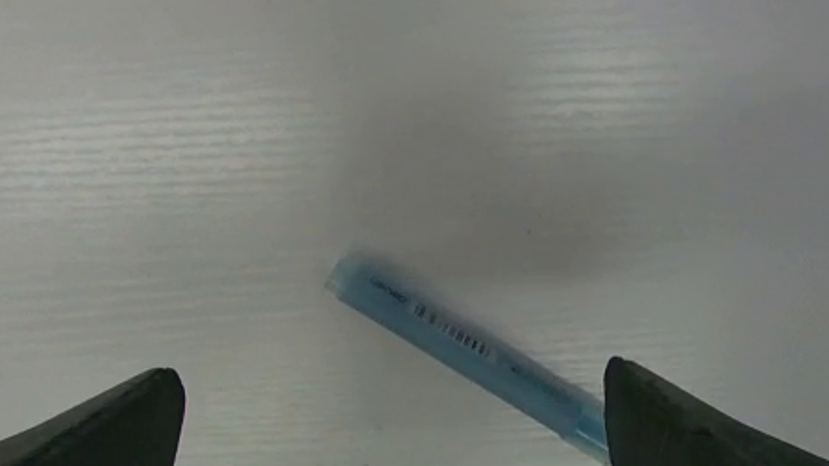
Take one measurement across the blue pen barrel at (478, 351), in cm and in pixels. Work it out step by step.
Real size ≈ 1.4 cm
Opposite edges: (464, 375), (489, 334)
Size in pixels = sqrt((489 - 464)^2 + (375 - 334)^2) = 48 px
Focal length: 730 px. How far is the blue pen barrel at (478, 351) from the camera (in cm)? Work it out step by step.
Distance from the camera = focal length * real size / size in pixels = 730 * 1.4 / 48 = 21.3 cm
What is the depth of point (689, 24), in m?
0.188
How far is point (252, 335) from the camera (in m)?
0.222
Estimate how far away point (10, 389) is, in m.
0.235
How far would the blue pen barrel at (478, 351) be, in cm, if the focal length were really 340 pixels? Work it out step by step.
Distance from the camera = focal length * real size / size in pixels = 340 * 1.4 / 48 = 9.9 cm
